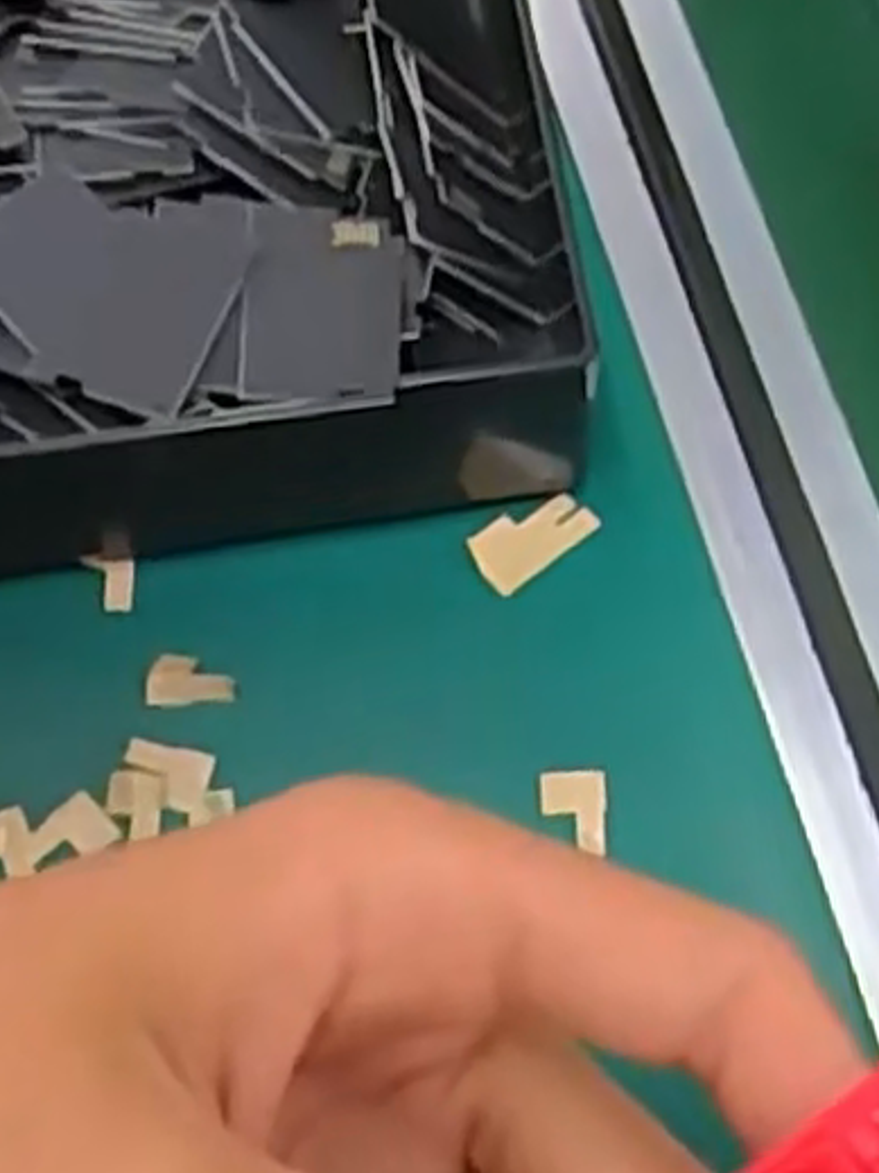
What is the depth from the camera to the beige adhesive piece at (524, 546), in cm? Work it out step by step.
Opposite edges: (483, 582), (586, 505)
Actual size across the view ~ 2.8 cm
Size in the image = sqrt((586 - 483)**2 + (582 - 505)**2) = 129 px
Focal length ~ 1570 px
Distance = focal length * actual size / size in the image = 1570 * 2.8 / 129 = 34.1 cm
